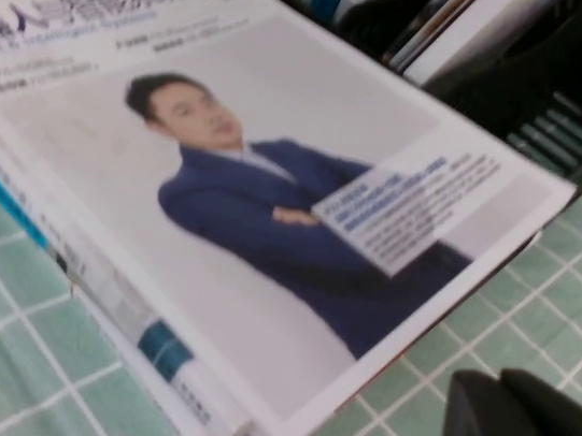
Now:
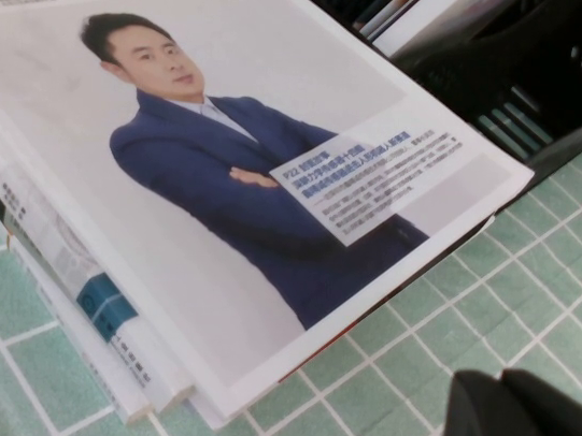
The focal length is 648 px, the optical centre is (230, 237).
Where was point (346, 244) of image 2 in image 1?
[391, 273]
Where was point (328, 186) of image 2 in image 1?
[369, 218]
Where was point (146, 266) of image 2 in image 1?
[199, 310]
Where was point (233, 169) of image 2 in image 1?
[276, 208]
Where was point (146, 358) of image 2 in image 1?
[205, 397]
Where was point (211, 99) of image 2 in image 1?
[249, 144]
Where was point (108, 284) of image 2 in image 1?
[164, 330]
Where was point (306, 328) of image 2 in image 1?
[357, 357]
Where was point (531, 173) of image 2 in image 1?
[573, 188]
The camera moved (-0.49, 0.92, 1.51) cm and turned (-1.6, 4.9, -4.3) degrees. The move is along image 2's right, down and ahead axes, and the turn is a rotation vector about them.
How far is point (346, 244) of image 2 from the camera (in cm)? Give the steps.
Match in image 1: (391, 273)
Lens distortion: small
Corrected for the turn = (391, 273) rotated by (1.6, -4.9, 4.3) degrees = (331, 264)
Parallax in y = 264 - 244 = 20 px
Pixels from centre = 264 - 237 = 27 px
Depth = (focal length × move down - pixels from centre × move ahead) / parallax = (648 × 0.92 - 27 × 1.51) / 20 = (596.16 - 40.77) / 20 = 555.39 / 20 = 27.8 cm
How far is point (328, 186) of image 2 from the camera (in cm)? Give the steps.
Match in image 1: (369, 218)
Lens distortion: small
Corrected for the turn = (369, 218) rotated by (1.6, -4.9, 4.3) degrees = (314, 209)
Parallax in y = 209 - 186 = 23 px
Pixels from centre = 209 - 237 = -28 px
Depth = (focal length × move down - pixels from centre × move ahead) / parallax = (648 × 0.92 - (-28) × 1.51) / 23 = (596.16 - (-42.28)) / 23 = 638.44 / 23 = 27.8 cm
